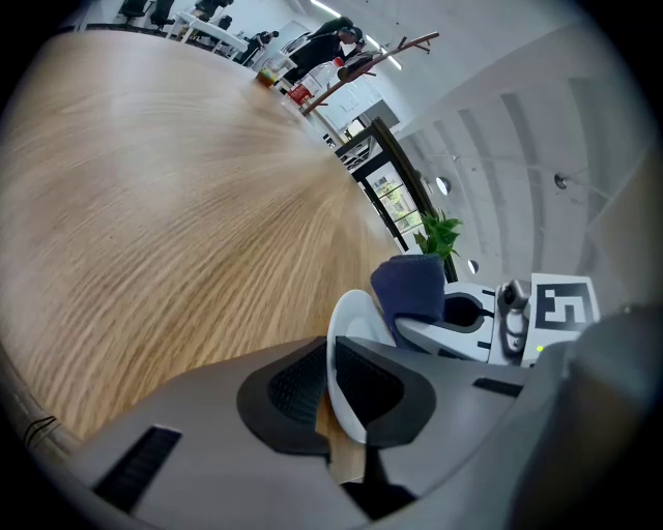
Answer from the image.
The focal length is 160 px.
A string stretched from the surface at (392, 296) to the white plate @ (352, 317) would measure 49 mm.
A string stretched from the surface at (324, 211) to the surface at (264, 173) would measure 102 mm.
A string stretched from the surface at (346, 382) to the surface at (295, 239) would measure 123 mm.
A string stretched from the surface at (455, 148) to the surface at (337, 407) would measure 5756 mm.
In camera coordinates, the white plate @ (352, 317) has a depth of 147 mm.
